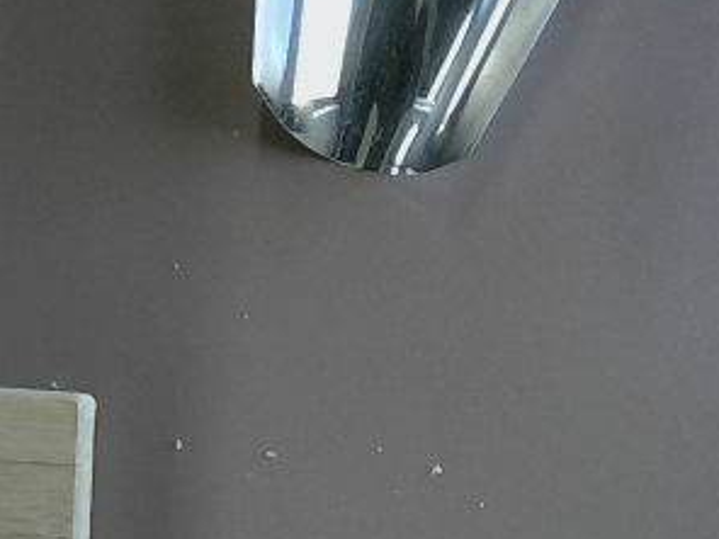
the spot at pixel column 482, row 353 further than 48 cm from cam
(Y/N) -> N.
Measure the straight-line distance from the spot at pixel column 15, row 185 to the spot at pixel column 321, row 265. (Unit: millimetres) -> About 98 mm.
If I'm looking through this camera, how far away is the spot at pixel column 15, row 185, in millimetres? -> About 350 mm.
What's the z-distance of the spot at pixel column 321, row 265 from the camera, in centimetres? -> About 34.8 cm.
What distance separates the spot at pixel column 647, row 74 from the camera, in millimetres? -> About 347 mm.
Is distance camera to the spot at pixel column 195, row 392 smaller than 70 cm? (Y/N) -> Y.
